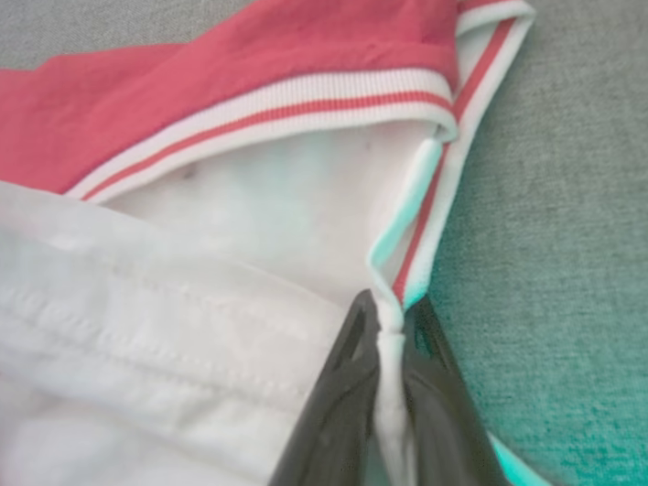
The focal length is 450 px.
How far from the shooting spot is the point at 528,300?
0.289 ft

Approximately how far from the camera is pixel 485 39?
10.7cm

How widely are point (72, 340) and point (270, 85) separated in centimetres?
6.9

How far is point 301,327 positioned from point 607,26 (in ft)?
0.34

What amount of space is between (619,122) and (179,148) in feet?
0.33

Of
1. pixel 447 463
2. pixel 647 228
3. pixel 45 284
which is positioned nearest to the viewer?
pixel 447 463

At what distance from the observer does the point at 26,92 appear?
14.8 cm

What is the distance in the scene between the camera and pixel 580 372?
0.262ft

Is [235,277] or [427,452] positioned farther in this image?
[235,277]

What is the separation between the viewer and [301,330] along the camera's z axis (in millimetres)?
93

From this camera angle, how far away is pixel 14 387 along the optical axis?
112 millimetres

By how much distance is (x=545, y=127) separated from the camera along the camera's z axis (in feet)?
0.33

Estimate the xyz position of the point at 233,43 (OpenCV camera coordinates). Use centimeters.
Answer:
(-2.2, -4.9, 11.7)

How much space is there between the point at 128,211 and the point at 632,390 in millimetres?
116

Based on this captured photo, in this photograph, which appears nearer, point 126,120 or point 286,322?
point 286,322

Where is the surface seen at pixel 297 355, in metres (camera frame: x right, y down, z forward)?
(-0.005, 0.023, 0.090)

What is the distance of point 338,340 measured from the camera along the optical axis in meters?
0.08

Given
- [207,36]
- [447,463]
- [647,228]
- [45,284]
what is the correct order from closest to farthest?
[447,463]
[647,228]
[45,284]
[207,36]

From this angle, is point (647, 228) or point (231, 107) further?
point (231, 107)

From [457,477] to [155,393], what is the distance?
6.2cm

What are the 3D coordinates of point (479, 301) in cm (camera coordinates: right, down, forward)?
(3.3, 1.2, 9.2)

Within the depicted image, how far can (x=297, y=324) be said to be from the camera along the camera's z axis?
9.4cm

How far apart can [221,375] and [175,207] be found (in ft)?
0.14
